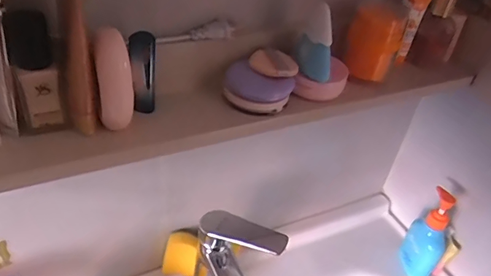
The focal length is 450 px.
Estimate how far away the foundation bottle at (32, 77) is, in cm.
37.6
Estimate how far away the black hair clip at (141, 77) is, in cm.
42.6
